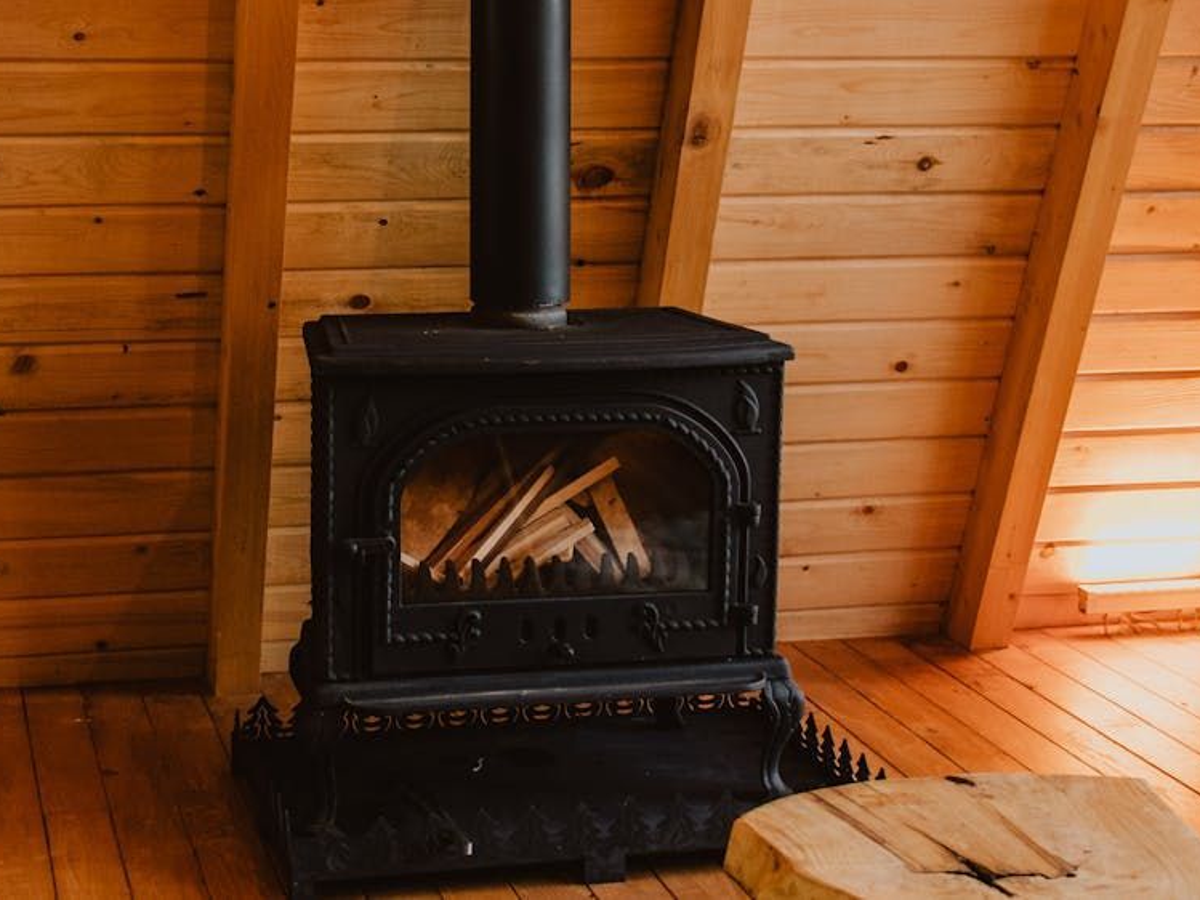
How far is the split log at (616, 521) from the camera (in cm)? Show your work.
Edges: (598, 482), (641, 576)
True span ≈ 16.5 cm
Apparent span = sqrt((641 - 598)^2 + (576 - 482)^2) = 103 px
Focal length ≈ 1850 px
Distance = focal length * true span / apparent span = 1850 * 16.5 / 103 = 296.4 cm
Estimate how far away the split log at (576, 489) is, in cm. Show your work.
Edges: (535, 514), (618, 461)
True span ≈ 15.7 cm
Apparent span = sqrt((618 - 535)^2 + (514 - 461)^2) = 98 px
Distance = focal length * true span / apparent span = 1850 * 15.7 / 98 = 296.4 cm
